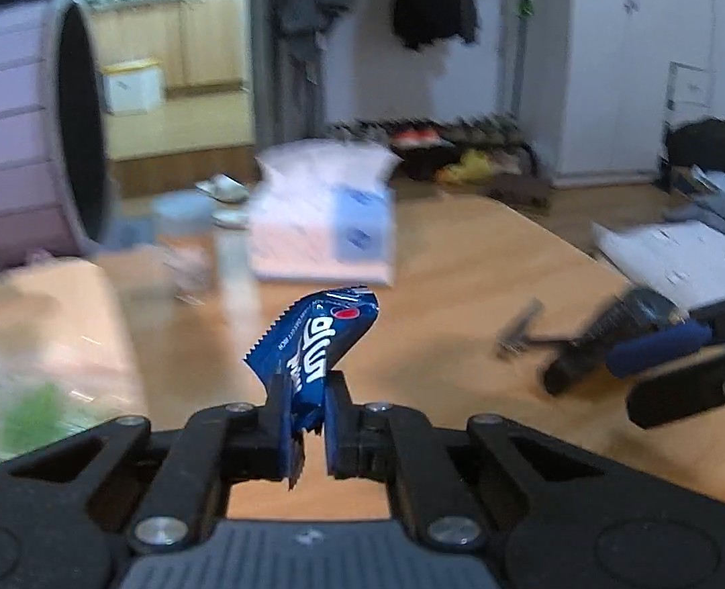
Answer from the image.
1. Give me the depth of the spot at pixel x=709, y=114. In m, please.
2.13 m
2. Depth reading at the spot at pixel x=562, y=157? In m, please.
1.99 m
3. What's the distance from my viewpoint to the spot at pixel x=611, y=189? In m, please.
2.14 m
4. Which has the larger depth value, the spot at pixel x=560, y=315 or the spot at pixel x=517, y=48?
the spot at pixel x=517, y=48
